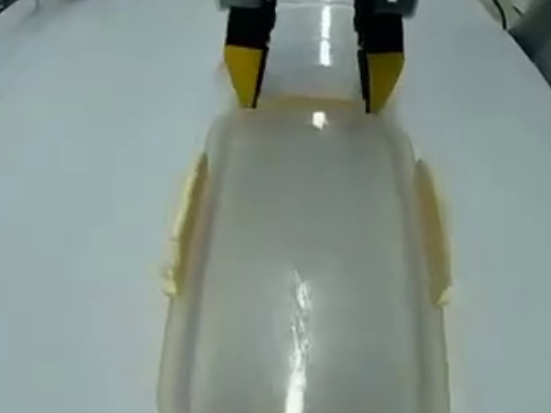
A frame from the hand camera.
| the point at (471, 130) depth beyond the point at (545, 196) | 3.4 centimetres |
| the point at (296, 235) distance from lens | 15.9 centimetres |
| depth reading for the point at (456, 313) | 13.6 centimetres |
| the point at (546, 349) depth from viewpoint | 12.2 centimetres |
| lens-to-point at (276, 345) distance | 12.8 centimetres |
